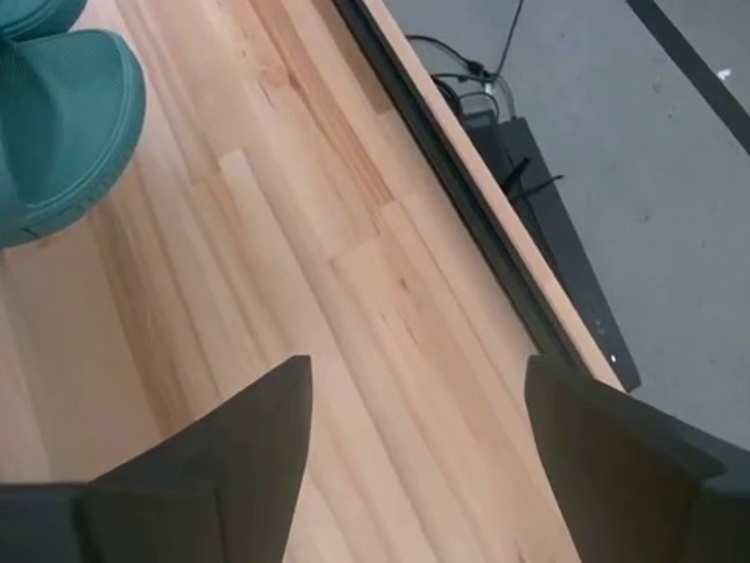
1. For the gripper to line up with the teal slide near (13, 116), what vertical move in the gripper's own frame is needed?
0.047 m up.
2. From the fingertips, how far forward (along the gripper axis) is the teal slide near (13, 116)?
0.149 m.
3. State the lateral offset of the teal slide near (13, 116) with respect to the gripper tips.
0.179 m left.
